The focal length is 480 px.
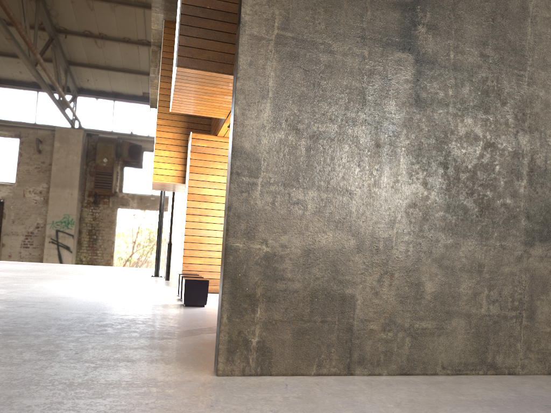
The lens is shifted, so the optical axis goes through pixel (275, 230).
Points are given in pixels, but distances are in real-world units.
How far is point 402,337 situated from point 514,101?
2027mm

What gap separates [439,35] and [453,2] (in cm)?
30

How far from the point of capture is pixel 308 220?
10.6 feet

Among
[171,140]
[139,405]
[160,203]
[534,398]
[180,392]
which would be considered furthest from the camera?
[160,203]

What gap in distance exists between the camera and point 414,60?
349 cm

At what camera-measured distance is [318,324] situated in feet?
10.6

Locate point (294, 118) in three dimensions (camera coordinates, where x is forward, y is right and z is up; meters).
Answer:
(3.24, 0.13, 0.76)

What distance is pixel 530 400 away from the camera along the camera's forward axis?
292 cm

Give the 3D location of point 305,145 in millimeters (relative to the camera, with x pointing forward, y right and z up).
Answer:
(3256, 204, 580)

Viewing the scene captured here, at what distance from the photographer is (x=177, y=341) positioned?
416cm

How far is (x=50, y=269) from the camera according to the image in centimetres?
1427

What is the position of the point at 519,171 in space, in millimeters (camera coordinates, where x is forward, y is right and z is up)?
(3688, 1888, 457)

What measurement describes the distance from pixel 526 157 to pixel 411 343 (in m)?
1.72

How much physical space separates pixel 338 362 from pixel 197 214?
6.32 metres

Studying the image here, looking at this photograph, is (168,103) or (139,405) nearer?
(139,405)

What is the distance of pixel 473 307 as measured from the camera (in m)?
3.54

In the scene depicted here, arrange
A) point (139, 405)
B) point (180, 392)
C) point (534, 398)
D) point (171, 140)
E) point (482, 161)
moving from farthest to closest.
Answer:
point (171, 140) > point (482, 161) > point (534, 398) > point (180, 392) > point (139, 405)

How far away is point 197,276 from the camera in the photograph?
25.3ft

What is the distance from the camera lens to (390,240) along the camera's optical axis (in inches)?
134

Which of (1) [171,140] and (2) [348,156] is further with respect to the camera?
(1) [171,140]

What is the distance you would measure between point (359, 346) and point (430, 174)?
1349 mm

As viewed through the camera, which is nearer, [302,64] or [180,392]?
[180,392]

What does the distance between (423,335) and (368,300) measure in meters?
0.51
